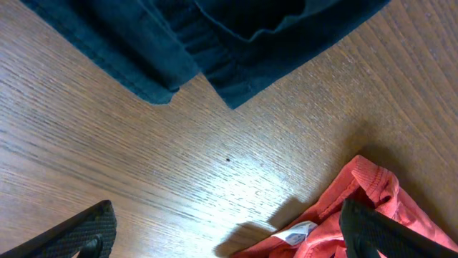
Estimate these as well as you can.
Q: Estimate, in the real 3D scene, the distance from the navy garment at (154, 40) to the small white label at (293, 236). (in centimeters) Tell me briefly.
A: Straight line: 19.2 cm.
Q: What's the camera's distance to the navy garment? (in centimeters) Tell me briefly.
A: It's roughly 9.0 cm from the lens.
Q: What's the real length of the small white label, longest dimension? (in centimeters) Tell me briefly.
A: Roughly 3.4 cm at its longest.
